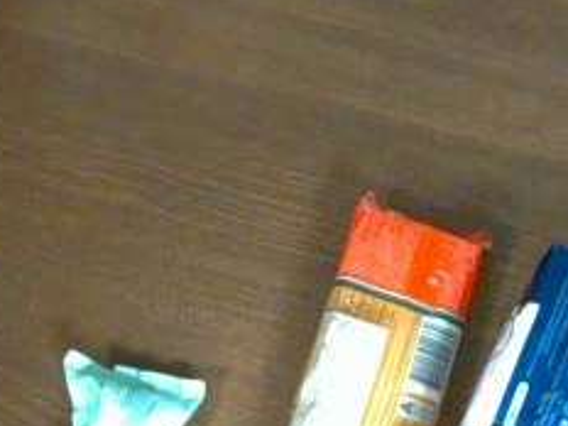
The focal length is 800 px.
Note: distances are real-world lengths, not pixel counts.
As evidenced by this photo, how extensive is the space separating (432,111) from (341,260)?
0.439 feet

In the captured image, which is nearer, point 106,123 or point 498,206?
point 498,206

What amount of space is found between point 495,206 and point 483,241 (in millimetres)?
42

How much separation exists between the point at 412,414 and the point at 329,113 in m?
0.212

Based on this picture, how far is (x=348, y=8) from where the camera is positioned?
0.566 meters

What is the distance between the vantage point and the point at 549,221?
48.5 centimetres

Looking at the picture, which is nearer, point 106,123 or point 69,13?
point 106,123

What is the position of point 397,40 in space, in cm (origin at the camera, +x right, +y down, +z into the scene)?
(7.8, -11.5, 55.0)

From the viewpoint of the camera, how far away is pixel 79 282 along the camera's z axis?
0.514 meters

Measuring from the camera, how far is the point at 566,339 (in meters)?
0.385

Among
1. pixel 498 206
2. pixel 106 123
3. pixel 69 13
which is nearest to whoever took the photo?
pixel 498 206

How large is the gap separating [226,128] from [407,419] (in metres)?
0.232

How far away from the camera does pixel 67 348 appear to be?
0.497 m

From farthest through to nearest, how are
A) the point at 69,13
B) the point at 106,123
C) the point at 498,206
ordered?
the point at 69,13, the point at 106,123, the point at 498,206

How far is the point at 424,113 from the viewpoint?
52.5 centimetres

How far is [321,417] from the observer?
0.422 metres

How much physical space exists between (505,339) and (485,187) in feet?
0.431

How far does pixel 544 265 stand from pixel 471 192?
10.4 cm

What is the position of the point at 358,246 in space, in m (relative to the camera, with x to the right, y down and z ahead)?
(0.043, 0.019, 0.451)

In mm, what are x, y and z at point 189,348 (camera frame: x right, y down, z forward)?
(-57, 84, 486)

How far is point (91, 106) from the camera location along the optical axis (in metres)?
0.564

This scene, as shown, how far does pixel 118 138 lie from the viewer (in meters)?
0.551

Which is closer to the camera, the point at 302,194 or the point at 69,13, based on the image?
the point at 302,194
